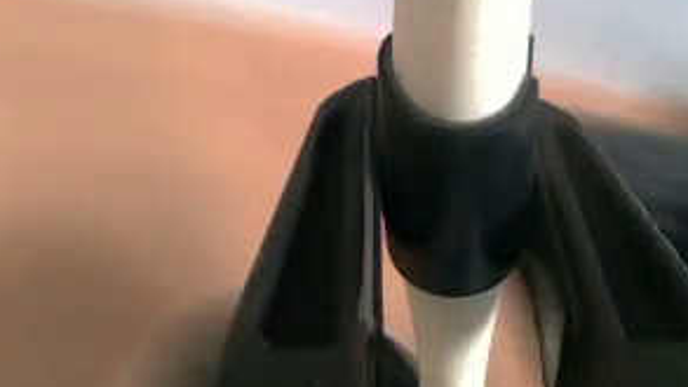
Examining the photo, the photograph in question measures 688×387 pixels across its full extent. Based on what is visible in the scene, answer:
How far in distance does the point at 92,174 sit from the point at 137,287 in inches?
3.68

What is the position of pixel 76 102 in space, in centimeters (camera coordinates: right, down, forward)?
(-20.4, -7.1, 58.5)

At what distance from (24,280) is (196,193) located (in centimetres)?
14.8

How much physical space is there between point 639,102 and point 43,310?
0.951 m

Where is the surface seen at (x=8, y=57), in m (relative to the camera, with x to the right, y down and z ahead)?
(-0.253, -0.103, 0.576)

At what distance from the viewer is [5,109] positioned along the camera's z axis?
1.801 feet

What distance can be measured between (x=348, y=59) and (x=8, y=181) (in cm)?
38.6

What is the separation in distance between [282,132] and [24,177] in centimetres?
23.0

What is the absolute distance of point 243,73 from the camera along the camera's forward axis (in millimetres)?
700

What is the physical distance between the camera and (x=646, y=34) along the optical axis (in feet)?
3.377

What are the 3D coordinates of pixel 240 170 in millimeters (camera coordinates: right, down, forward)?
(-85, -20, 630)

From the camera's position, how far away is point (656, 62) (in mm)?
1098

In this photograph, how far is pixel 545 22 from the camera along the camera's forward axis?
92.9 centimetres

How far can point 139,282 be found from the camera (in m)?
0.522

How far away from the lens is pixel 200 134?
62.9 centimetres

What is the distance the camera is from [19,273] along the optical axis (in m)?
0.484

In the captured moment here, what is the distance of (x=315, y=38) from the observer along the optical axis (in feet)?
2.595

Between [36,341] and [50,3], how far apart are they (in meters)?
0.302
